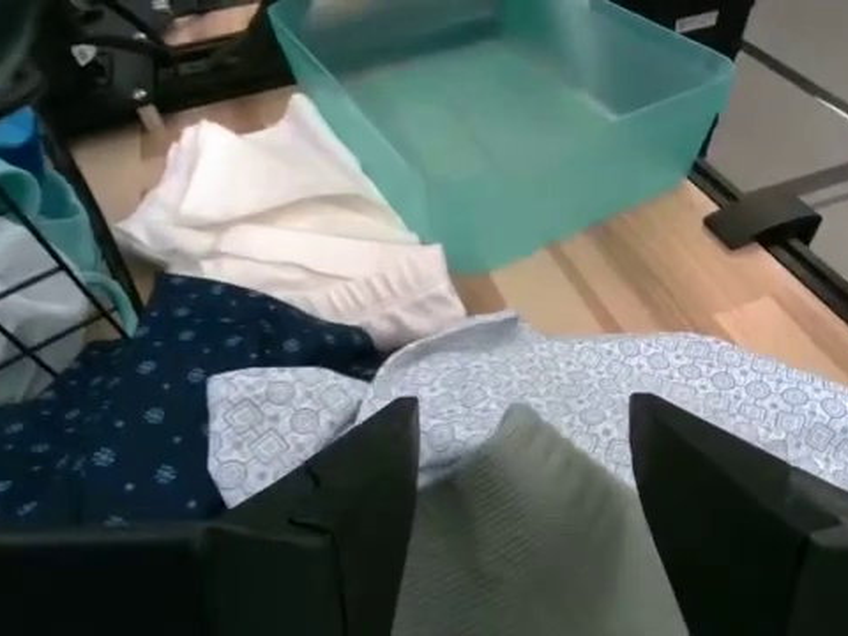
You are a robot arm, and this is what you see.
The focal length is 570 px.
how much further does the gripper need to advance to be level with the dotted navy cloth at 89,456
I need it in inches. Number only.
1.1
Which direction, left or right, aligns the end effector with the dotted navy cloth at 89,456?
left
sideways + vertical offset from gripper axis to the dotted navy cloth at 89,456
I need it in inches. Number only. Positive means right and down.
[-4.3, 1.0]
